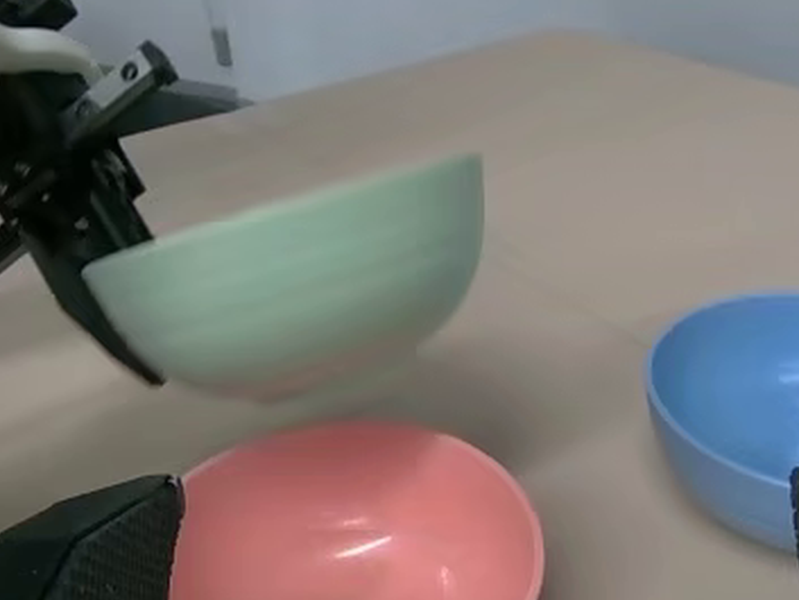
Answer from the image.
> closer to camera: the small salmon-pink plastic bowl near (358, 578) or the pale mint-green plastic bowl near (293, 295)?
The pale mint-green plastic bowl
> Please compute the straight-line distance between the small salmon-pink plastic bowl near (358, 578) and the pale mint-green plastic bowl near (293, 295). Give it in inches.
Around 4.3 inches
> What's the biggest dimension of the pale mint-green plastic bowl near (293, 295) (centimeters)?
Around 11.4 centimeters
